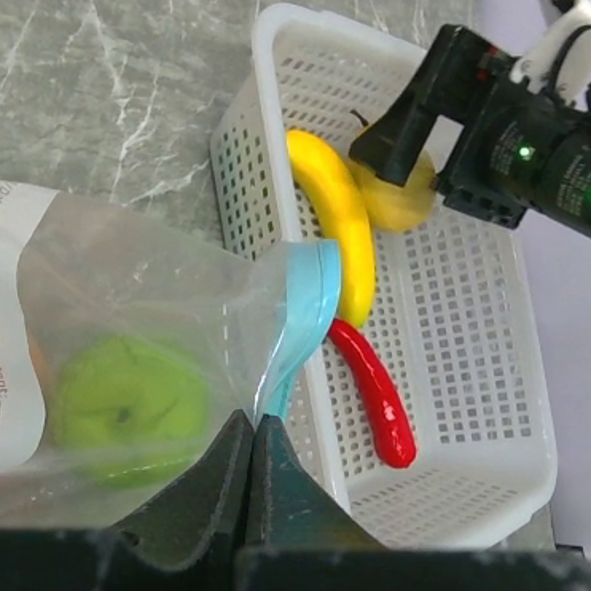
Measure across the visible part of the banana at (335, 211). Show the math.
True span ~ 13.8 cm
Edge pixels: (312, 136), (367, 313)
Span in the image = sqrt((367 - 312)**2 + (313 - 136)**2) = 185 px
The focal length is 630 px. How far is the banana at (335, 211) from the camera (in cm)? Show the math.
Depth = focal length * true span / span in the image = 630 * 13.8 / 185 = 47.0 cm
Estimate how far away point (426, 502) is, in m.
0.464
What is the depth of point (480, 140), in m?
0.391
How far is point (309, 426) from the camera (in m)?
0.340
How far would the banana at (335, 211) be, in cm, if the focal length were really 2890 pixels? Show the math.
Depth = focal length * true span / span in the image = 2890 * 13.8 / 185 = 215.6 cm
